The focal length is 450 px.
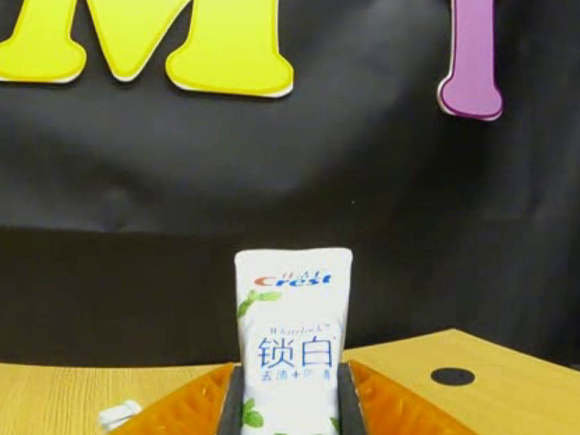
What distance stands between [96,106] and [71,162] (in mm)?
68

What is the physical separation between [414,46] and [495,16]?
0.20m

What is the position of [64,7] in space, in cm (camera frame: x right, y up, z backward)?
(-24.0, 24.6, -37.7)

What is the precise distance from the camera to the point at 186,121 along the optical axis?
0.44m

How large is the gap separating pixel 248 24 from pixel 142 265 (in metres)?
0.32

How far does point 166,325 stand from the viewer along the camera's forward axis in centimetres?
45.3

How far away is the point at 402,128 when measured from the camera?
1.775 ft

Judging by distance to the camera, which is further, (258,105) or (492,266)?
(492,266)

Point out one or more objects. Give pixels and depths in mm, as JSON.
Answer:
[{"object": "white plastic toothpaste tube", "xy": [290, 414], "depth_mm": 110}]

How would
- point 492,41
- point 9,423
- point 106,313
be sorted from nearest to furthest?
point 9,423 < point 106,313 < point 492,41

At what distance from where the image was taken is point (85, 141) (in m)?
0.40

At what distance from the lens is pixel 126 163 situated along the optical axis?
419 mm

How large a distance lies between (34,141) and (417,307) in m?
0.52

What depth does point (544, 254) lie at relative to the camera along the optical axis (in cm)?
66.5

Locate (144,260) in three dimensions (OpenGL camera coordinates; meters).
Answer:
(-0.148, -0.051, -0.434)

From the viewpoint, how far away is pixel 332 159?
511 millimetres

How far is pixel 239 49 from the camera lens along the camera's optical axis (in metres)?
0.46

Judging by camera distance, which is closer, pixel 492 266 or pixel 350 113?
pixel 350 113
